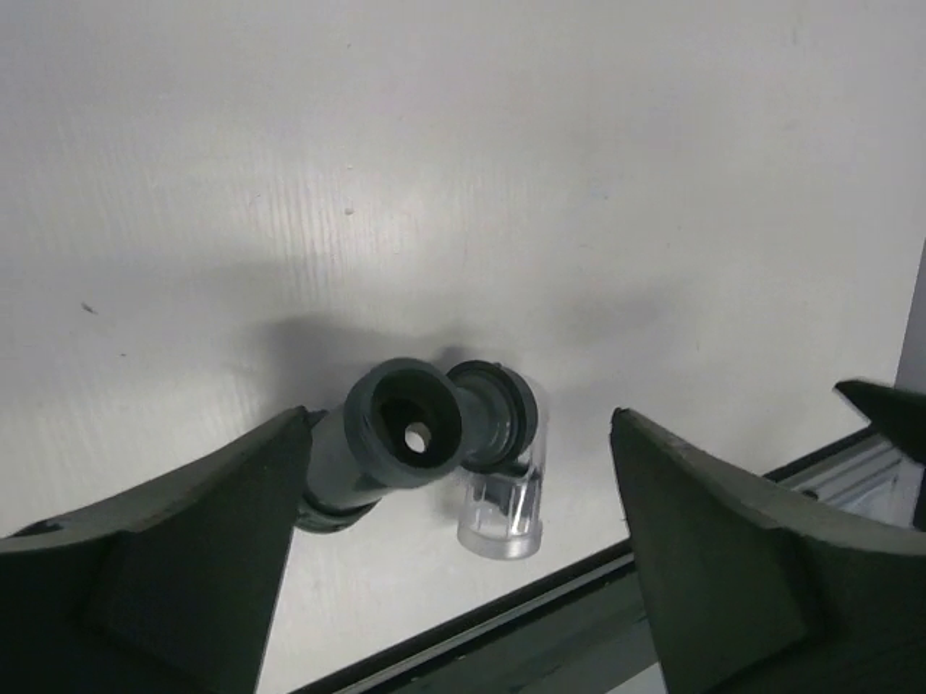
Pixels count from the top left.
the dark grey fitting at x=410, y=425 left or right of hand	Left
the dark grey fitting at x=410, y=425 approach depth from the jaw tips	0.07 m
